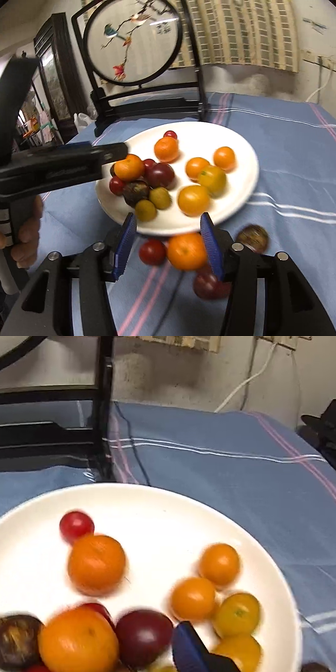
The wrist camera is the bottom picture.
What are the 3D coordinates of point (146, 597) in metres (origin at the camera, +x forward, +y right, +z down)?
(0.242, -0.015, 0.074)

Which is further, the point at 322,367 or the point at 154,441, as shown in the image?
the point at 322,367

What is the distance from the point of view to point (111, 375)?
0.320 m

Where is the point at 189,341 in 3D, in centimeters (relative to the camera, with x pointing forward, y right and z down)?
(87.9, 9.3, -49.3)

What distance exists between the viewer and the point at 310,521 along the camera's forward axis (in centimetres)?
40.8

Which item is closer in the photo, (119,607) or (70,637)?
(70,637)

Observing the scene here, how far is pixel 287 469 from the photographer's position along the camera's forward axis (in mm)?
518

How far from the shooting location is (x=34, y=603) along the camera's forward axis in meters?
0.210

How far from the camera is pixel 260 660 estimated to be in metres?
0.185

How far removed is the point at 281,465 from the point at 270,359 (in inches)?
31.33

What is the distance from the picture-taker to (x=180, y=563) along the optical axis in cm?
28.0

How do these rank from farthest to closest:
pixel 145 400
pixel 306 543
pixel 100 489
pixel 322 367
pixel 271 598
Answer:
pixel 322 367, pixel 145 400, pixel 306 543, pixel 100 489, pixel 271 598

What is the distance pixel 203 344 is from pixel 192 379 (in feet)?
0.673

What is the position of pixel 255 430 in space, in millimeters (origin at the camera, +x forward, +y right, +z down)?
(628, 186, -152)

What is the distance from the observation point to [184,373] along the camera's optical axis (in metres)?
1.065

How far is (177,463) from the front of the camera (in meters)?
0.443

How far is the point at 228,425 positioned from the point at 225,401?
0.577 meters

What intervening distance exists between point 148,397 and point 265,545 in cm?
86.6

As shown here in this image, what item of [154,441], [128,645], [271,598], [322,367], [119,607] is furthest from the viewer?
[322,367]

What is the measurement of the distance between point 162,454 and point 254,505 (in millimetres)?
148

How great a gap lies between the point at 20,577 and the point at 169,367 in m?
0.984

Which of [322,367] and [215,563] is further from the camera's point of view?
[322,367]

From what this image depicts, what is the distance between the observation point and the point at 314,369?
46.72 inches
